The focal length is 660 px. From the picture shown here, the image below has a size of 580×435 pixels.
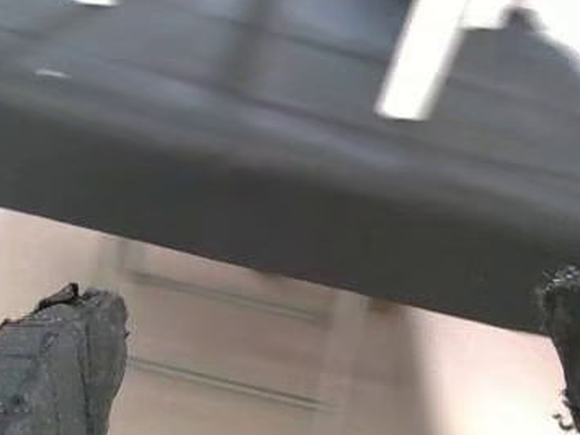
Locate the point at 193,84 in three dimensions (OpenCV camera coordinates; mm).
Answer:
(-71, -98, 489)

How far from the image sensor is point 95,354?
3.52 inches

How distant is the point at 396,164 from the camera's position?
0.448 m

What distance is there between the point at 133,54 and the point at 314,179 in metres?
0.192

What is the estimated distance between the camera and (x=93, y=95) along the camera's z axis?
0.438m

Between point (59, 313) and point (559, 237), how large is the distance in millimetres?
417

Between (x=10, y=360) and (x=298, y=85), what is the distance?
1.580 ft

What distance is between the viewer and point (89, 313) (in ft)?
0.291

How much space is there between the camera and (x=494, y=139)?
0.533 metres

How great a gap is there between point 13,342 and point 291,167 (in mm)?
362

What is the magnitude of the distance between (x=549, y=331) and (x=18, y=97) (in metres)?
0.400

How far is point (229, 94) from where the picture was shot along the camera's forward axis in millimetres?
486

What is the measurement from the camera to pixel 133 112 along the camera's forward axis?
435mm

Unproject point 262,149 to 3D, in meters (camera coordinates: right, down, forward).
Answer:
(-0.018, -0.044, 0.435)

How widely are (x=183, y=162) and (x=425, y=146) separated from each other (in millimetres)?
177

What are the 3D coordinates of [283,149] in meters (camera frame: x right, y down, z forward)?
(-0.004, -0.045, 0.437)

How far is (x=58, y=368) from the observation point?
7.6 cm

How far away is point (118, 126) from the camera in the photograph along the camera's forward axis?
43.0cm
